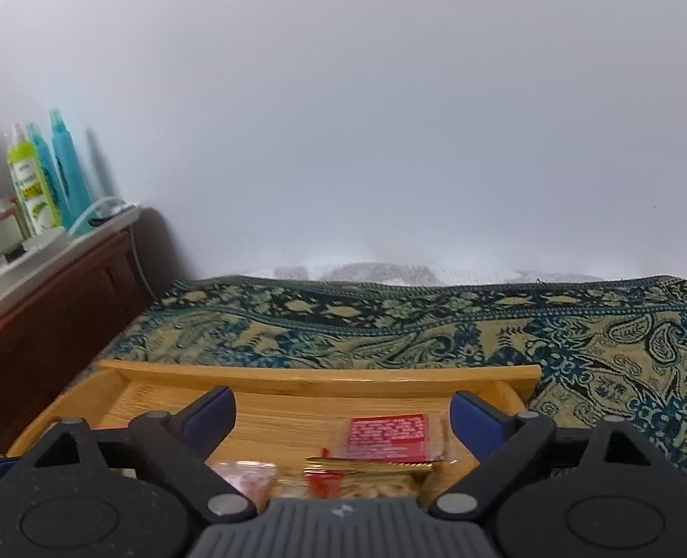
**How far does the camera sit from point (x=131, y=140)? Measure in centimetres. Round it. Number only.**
50

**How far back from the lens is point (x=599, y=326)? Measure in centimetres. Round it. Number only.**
28

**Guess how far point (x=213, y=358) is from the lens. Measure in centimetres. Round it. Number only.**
34

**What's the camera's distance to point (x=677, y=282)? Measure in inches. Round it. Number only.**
12

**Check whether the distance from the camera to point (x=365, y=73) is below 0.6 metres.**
yes

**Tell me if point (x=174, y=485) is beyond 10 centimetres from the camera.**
no

